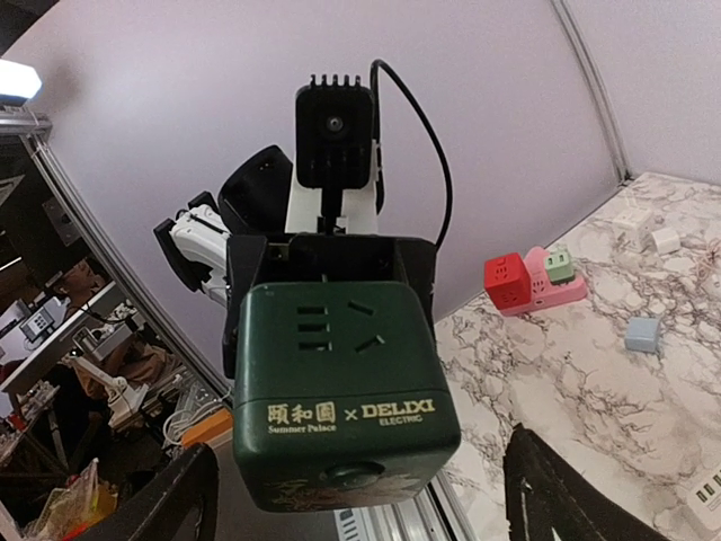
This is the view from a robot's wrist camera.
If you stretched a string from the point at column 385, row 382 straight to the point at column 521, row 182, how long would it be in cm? 76.1 cm.
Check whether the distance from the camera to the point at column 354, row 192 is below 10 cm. No.
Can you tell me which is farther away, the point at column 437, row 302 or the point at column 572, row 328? The point at column 437, row 302.
